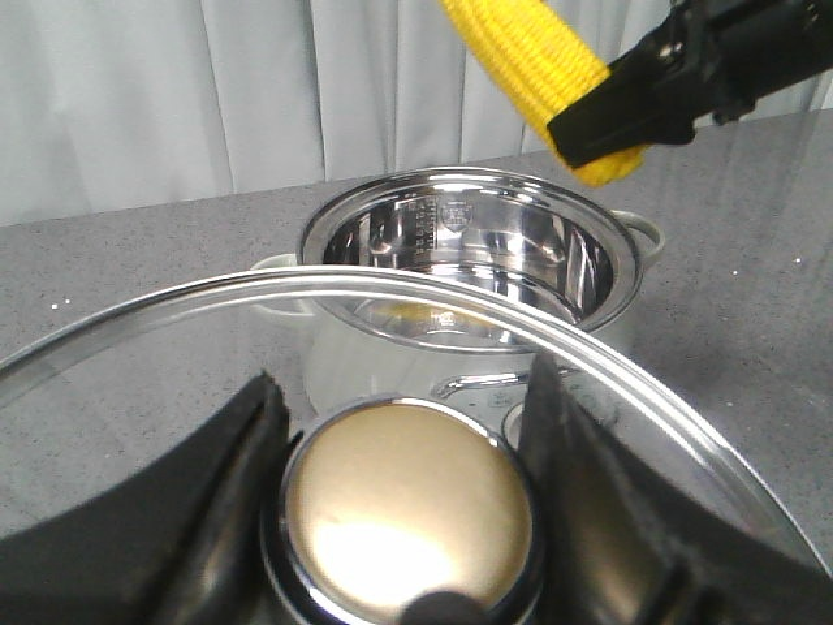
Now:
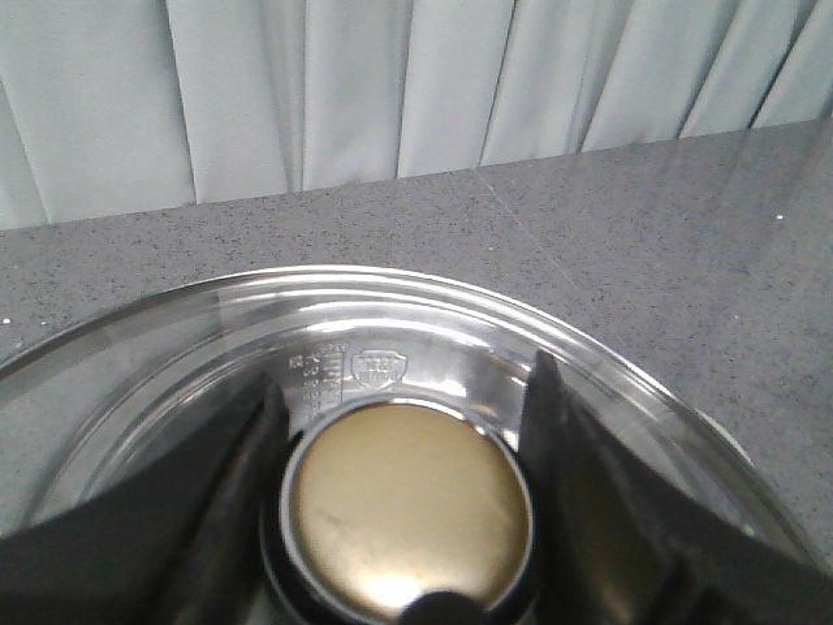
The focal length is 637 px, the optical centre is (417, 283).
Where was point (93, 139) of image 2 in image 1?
[266, 134]
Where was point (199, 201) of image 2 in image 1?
[327, 179]
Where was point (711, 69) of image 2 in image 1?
hidden
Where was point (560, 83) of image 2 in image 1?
hidden
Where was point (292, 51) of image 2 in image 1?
[389, 71]
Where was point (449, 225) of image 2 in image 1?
hidden
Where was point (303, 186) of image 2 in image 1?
[395, 168]
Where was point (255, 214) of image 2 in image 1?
hidden
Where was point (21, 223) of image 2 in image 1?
[218, 192]
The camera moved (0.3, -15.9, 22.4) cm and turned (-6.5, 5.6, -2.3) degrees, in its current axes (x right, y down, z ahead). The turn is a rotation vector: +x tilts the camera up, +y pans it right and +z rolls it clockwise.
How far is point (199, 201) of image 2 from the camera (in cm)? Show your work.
In image 1: (327, 179)
Lens distortion: small
Without the rotation = (327, 179) rotated by (6.5, -5.6, 2.3) degrees = (265, 95)
Disparity in y = 95 - 201 = -106 px
Pixels from centre = 95 - 283 = -188 px
Depth = (focal length · move down - pixels from centre · move ahead) / disparity = (637 · (-15.9) - (-188) · 22.4) / (-106) = (-10128.3 - (-4211.2)) / (-106) = -5917.1 / (-106) = 55.8 cm
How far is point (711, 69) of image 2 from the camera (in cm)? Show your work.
In image 1: hidden, so can't triangulate
Depth by eye ≈ 70.1 cm
